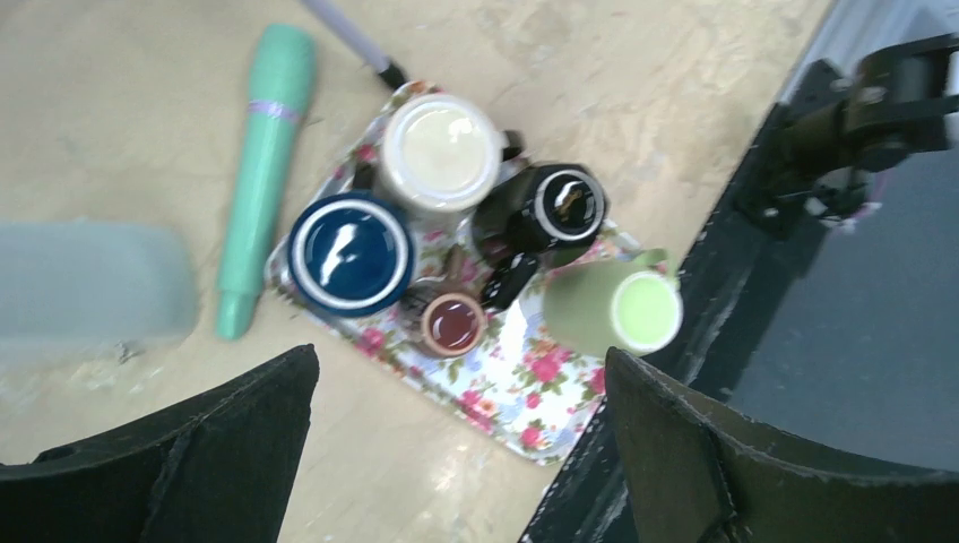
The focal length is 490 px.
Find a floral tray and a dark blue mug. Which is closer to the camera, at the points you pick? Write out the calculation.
Floral tray: pixel (524, 387), depth ≈ 42.3 cm
Dark blue mug: pixel (351, 253), depth ≈ 31.0 cm
Comparison: 31.0 < 42.3
Closer: dark blue mug
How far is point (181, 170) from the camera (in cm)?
36.8
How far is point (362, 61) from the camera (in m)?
0.404
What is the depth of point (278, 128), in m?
0.354
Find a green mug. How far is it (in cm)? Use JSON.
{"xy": [611, 299], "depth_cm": 33.9}
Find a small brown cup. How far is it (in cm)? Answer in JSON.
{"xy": [441, 311], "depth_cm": 32.2}
